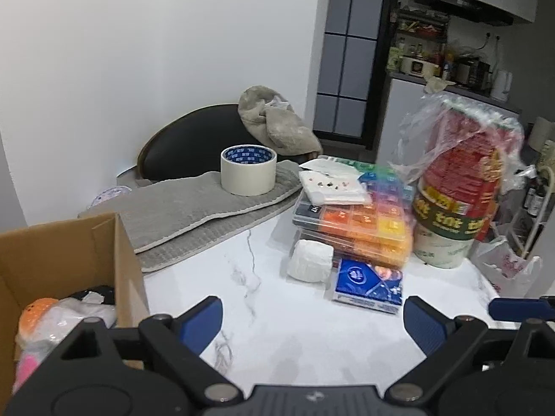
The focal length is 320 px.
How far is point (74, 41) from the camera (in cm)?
44.9
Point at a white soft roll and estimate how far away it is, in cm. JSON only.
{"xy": [311, 260], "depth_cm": 32.4}
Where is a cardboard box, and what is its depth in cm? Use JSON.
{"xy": [55, 247], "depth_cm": 21.6}
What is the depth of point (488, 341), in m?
0.080
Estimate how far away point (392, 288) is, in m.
0.318
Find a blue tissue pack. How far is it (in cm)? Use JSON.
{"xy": [367, 283], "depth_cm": 31.8}
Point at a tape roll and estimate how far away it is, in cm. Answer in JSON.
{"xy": [247, 171], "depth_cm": 43.5}
